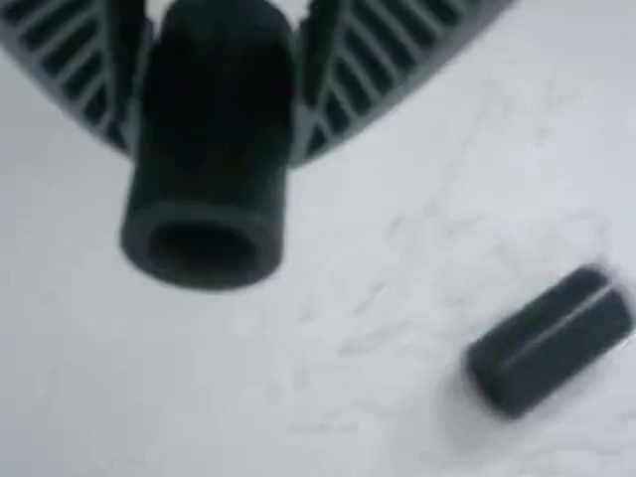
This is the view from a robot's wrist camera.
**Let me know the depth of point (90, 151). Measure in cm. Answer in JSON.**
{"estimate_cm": 21.3}

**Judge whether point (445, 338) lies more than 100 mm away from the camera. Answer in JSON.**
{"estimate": true}

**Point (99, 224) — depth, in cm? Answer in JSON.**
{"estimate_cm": 22.3}

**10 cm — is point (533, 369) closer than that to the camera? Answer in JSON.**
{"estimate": false}

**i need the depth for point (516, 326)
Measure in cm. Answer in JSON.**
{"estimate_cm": 20.9}

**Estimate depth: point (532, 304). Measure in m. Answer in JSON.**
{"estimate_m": 0.212}

